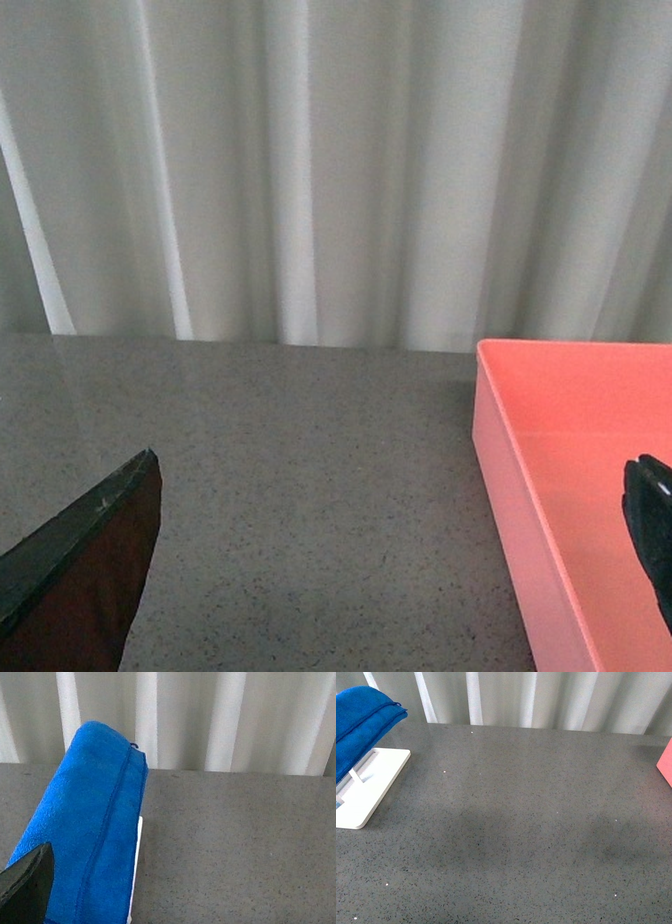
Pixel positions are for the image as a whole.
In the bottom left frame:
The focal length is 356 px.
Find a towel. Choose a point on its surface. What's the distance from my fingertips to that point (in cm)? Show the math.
Where the fingertips would meet: at (193, 858), depth ≈ 10.2 cm
Towel: at (86, 832), depth ≈ 32.6 cm
Forward = object depth − fingertip depth = 32.6 − 10.2 = 22.4 cm
Right of the fingertips ≈ -7.8 cm
Down from the fingertips ≈ 2.3 cm
Total distance = √(forward² + right² + down²) = √(22.4² + (-7.8)² + 2.3²) = 23.8 cm
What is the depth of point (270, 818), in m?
0.59
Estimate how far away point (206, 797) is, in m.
0.64
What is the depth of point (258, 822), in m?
0.58
